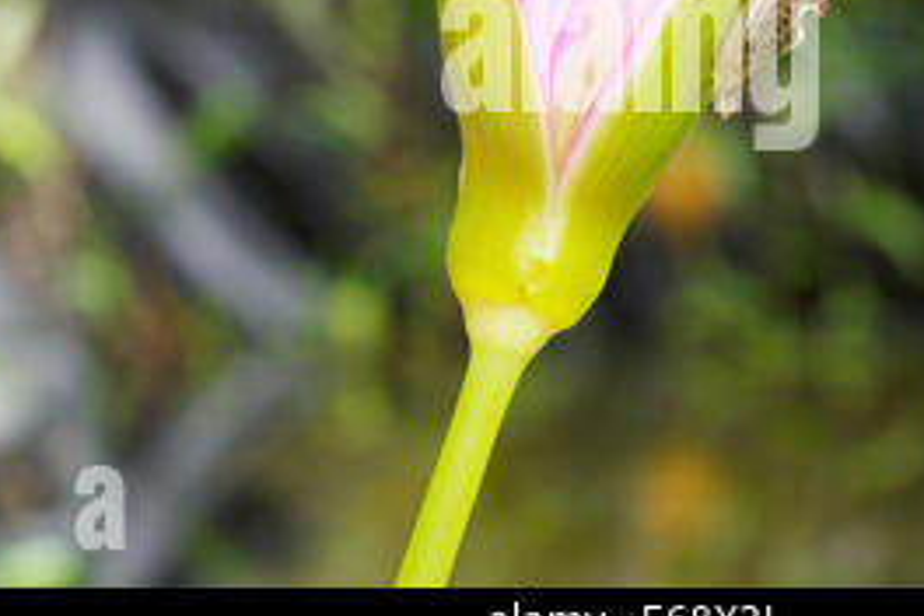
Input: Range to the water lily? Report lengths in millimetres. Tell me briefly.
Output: The water lily is at a depth of 278 mm.
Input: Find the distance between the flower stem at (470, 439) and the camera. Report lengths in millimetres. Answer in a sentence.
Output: In this image, the depth of the flower stem at (470, 439) is roughly 256 mm.
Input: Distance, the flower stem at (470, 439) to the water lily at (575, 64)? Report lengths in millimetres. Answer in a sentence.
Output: The straight-line distance between the flower stem at (470, 439) and the water lily at (575, 64) is 47 mm.
